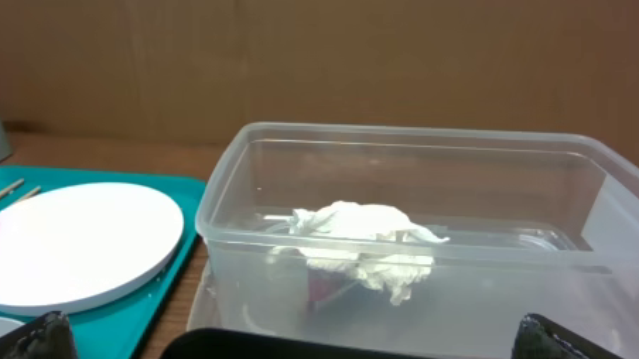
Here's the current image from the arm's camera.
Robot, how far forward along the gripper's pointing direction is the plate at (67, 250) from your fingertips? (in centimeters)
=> 26.9
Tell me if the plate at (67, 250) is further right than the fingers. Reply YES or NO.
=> NO
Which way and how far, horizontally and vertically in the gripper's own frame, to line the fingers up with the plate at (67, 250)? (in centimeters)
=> left by 20.3 / down by 16.6
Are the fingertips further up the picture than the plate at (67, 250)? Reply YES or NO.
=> NO
